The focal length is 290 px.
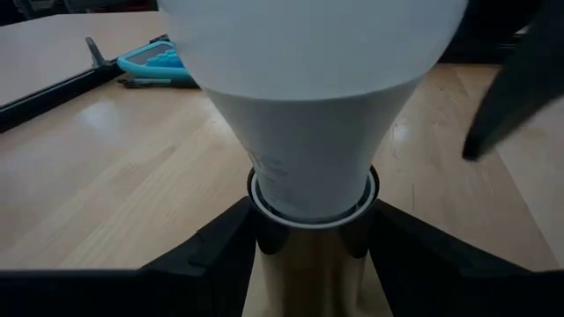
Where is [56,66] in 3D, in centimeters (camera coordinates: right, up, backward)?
(-39.1, 16.2, -48.5)

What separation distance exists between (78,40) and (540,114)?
0.837 m

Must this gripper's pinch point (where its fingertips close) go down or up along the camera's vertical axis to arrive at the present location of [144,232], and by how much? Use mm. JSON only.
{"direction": "down", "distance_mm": 27}

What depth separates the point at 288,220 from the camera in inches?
3.12

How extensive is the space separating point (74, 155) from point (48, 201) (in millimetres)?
65

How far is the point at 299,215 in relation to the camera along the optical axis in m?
0.076

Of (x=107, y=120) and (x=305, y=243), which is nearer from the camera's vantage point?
(x=305, y=243)

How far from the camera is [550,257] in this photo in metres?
0.146

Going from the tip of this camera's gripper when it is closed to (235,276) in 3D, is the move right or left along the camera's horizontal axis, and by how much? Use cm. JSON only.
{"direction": "left", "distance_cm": 2.3}

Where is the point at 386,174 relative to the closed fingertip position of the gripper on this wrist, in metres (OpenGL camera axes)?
(0.065, 0.009, -0.100)

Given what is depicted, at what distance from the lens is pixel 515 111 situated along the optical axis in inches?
3.71

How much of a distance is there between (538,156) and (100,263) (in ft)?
1.012

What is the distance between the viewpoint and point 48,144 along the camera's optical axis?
282 mm

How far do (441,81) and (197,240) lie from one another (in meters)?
0.354

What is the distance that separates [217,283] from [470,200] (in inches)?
7.08

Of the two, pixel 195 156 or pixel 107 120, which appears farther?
pixel 107 120

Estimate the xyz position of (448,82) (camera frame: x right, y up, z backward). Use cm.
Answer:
(19.3, 9.2, -33.3)

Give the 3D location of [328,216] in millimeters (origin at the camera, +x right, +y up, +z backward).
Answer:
(12, -15, -75)

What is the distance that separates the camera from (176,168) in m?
0.235

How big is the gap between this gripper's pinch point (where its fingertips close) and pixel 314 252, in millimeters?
30

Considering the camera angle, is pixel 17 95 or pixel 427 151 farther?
pixel 17 95

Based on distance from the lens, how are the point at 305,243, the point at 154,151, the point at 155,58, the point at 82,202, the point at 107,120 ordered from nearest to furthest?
1. the point at 305,243
2. the point at 82,202
3. the point at 154,151
4. the point at 107,120
5. the point at 155,58

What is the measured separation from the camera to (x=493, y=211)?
0.568ft

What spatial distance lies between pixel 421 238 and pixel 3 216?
0.271 meters

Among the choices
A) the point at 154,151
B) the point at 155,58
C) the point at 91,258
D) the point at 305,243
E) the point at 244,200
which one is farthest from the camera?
the point at 155,58

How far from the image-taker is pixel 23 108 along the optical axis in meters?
0.333

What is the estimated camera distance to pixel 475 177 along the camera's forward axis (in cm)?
19.9
